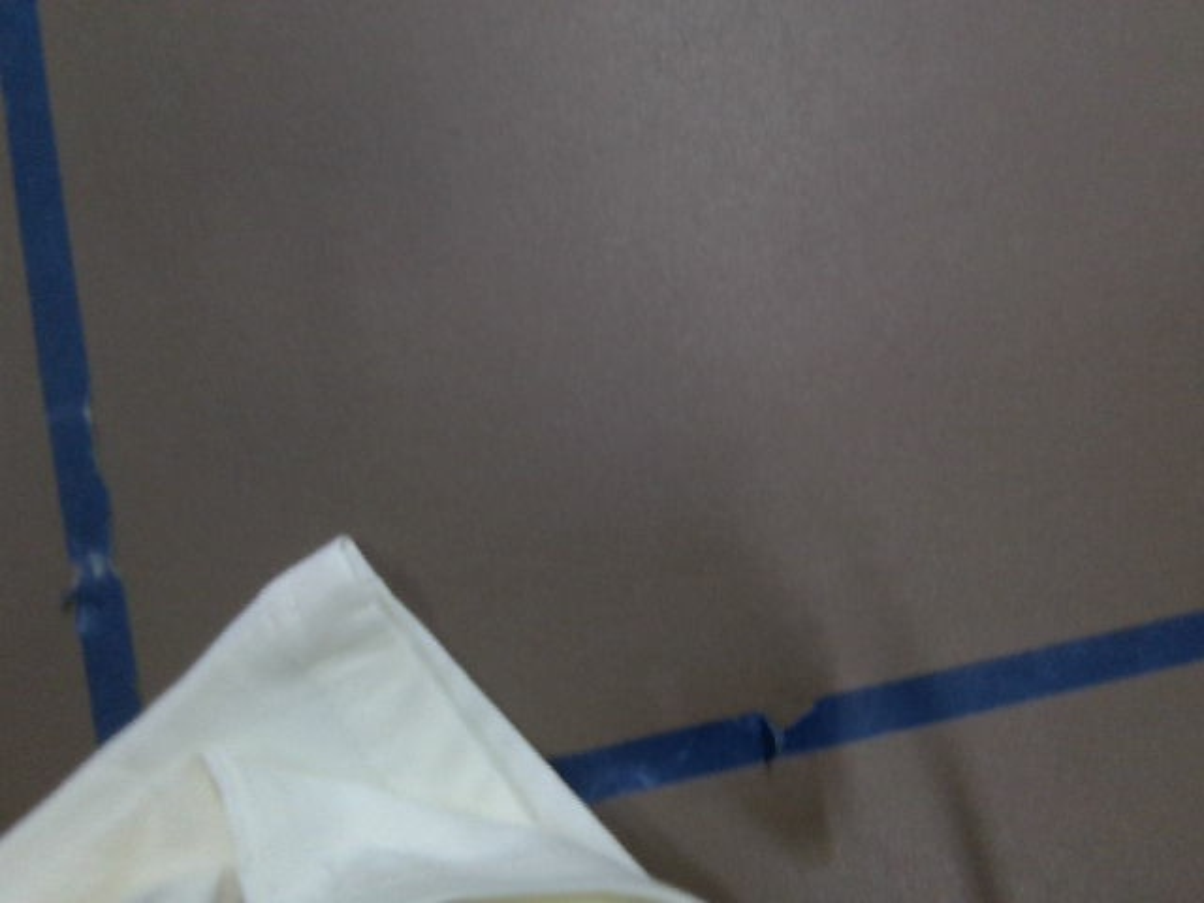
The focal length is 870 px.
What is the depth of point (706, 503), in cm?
18.0
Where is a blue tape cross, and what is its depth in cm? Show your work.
Position in the image: (102, 621)
Endpoints: (39, 372), (88, 365)
Span in pixels = sqrt((88 - 39)**2 + (372 - 365)**2) = 49 px
True span ~ 1.0 cm
Distance from the camera = focal length * true span / span in pixels = 870 * 1.0 / 49 = 17.8 cm
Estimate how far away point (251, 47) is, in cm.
19.2
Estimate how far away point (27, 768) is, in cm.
16.9
